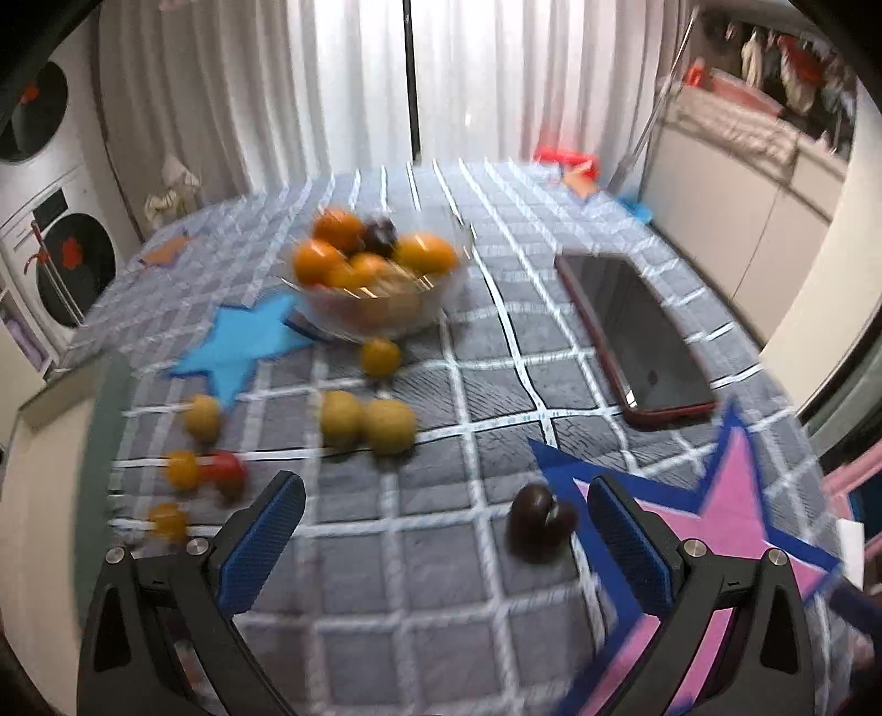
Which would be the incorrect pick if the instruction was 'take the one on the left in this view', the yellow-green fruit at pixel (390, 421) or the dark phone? The dark phone
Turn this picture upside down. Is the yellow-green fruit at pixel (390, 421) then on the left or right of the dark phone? Right
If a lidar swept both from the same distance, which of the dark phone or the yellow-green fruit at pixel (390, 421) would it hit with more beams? The dark phone
